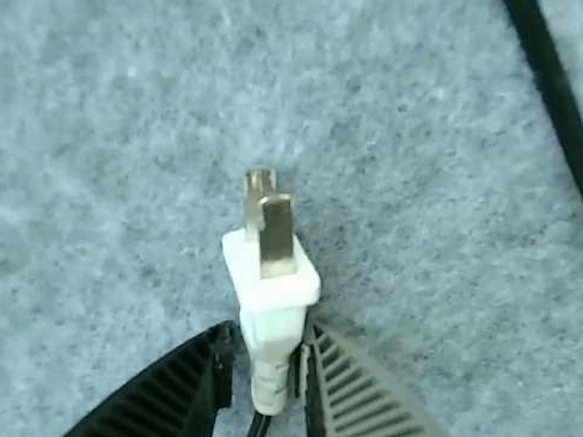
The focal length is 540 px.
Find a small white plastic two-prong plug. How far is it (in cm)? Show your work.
Location: (276, 279)
Endpoints: (238, 297), (319, 281)
Span in the image = sqrt((319 - 238)**2 + (297 - 281)**2) = 83 px
Real span ~ 1.5 cm
Depth = focal length * real span / span in the image = 540 * 1.5 / 83 = 9.8 cm
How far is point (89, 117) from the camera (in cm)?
9.4
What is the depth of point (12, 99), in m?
0.09
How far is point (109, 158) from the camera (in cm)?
9.8
